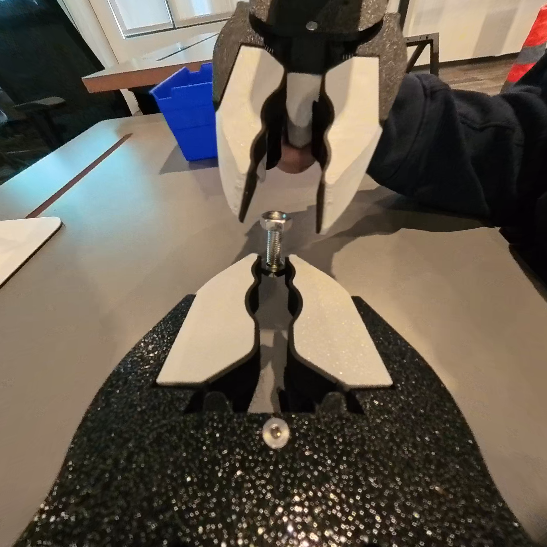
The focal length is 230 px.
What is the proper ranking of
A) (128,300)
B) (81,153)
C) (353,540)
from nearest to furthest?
(353,540) → (128,300) → (81,153)

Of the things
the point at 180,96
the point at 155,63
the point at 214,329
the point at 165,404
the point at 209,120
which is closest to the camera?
the point at 165,404

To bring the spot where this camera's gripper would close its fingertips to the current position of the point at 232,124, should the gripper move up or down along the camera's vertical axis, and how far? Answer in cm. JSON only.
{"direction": "up", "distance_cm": 6.2}

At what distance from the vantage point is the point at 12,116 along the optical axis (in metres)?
2.27

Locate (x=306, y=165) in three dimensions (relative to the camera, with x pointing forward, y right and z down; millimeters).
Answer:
(186, 27, -87)

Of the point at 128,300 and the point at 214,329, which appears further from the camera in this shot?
the point at 128,300

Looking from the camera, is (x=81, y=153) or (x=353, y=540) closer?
(x=353, y=540)

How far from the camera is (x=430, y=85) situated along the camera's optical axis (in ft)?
0.60

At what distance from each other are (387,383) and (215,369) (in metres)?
0.05

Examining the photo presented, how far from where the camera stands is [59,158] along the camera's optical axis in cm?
50.6

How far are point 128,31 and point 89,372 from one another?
15.318 feet

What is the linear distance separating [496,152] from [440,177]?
4.1 centimetres

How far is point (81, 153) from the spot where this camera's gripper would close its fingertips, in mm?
620

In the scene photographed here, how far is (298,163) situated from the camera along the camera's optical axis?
0.602 ft

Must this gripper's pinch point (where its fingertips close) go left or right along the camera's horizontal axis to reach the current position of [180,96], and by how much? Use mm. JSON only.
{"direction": "left", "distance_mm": 131}

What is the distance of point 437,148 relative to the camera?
0.639 feet

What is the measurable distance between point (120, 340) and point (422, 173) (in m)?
0.30

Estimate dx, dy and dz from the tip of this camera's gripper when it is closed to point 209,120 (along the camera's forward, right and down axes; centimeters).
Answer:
(20.8, -9.8, -22.5)

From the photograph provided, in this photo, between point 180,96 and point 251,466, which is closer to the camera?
point 251,466

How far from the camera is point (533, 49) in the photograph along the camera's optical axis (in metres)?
0.97

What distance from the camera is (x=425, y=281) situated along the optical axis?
0.636 feet

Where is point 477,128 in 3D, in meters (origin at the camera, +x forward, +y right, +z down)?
(0.188, 0.167, -0.119)

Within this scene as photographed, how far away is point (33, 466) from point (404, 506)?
0.694 feet

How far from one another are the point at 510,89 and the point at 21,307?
0.50m

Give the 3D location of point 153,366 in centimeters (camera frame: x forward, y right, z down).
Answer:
(6.7, -3.5, 2.7)

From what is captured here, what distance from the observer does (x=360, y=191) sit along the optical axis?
0.29 metres

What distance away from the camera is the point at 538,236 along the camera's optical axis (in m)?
0.18
